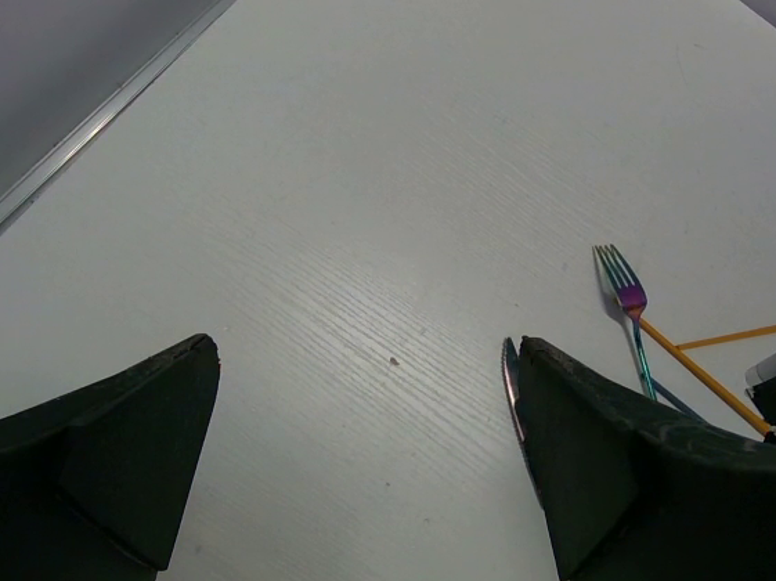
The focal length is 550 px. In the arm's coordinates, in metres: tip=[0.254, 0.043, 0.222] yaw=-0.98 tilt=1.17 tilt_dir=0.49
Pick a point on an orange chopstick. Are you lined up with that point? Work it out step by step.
Orange chopstick: pixel (755, 331)
Spot straight below the gripper: (296, 400)
Error right in the image ≈ 0.361 m
Error up in the image ≈ 0.061 m
Image right, in the arm's axes = (cos(yaw), sin(yaw)) = (cos(-0.98), sin(-0.98)) = (0.557, -0.830)
Image up, in the arm's axes = (-sin(yaw), cos(yaw)) = (0.830, 0.557)
Move = error right × image right + error up × image up = 0.361 × (0.557, -0.830) + 0.061 × (0.830, 0.557) = (0.252, -0.266) m
New position = tip + move = (0.254, 0.043) + (0.252, -0.266) = (0.506, -0.223) m
Distance to move = √(0.252² + (-0.266)²) = 0.366 m
Lined up (within 0.02 m)? 0.366 ≥ 0.02, so no
